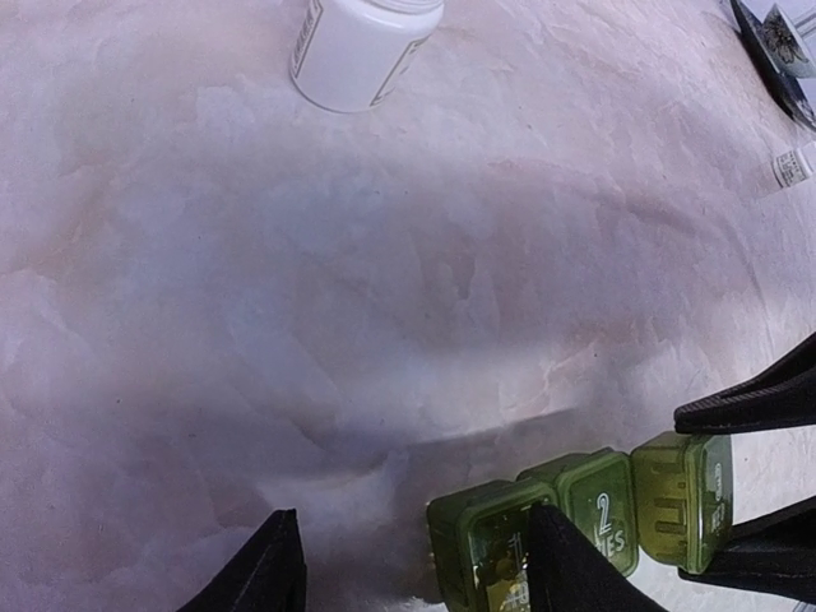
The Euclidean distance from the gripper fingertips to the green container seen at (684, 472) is 0.073 m.
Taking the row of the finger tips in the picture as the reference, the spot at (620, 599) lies below it.
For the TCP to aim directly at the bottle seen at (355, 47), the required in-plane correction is 0.015 m left and 0.101 m up.
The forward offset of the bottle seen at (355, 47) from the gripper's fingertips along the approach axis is 0.056 m.
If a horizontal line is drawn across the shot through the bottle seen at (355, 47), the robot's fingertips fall below it.
